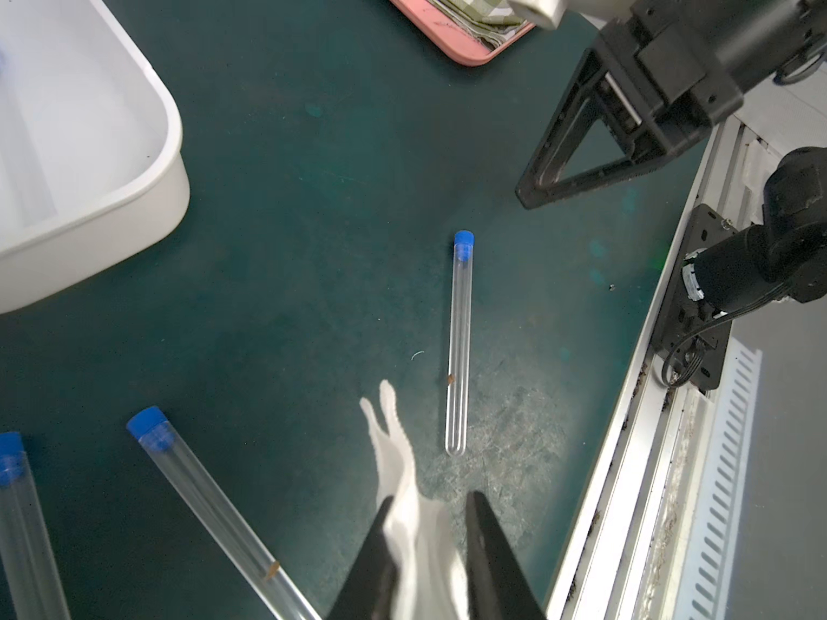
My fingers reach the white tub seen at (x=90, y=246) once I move 7.1 inches to the left, 1.2 inches up and 4.8 inches forward.
